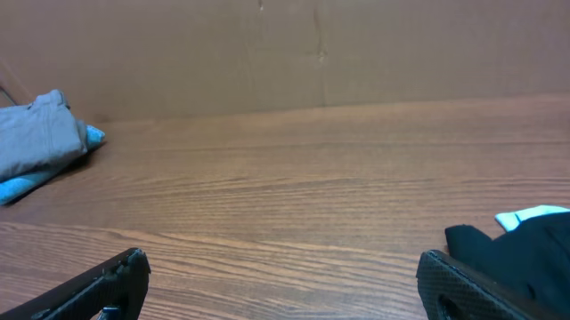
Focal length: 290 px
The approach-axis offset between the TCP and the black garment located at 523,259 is 0.11 m.
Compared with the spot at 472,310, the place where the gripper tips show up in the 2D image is higher.
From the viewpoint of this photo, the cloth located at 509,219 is 0.29 m away.
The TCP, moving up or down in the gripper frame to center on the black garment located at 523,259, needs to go 0.10 m down.
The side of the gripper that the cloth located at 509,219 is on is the right.
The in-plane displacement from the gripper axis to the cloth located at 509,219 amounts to 0.23 m right and 0.10 m down.
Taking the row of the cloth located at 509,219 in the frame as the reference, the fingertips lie below it.
